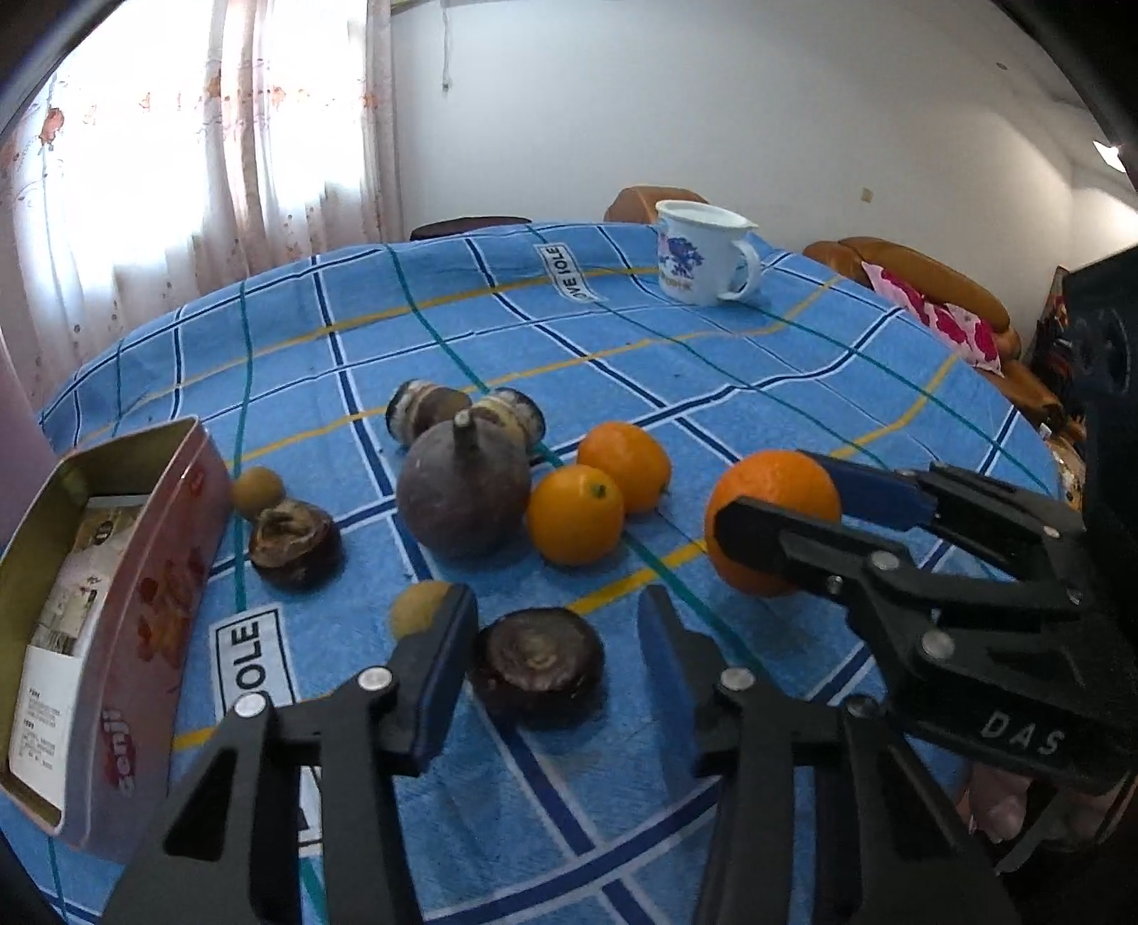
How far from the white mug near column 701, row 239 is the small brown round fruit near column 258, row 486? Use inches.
15.7 in

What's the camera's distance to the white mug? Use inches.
13.6 in

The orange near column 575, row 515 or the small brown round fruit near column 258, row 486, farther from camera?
The small brown round fruit

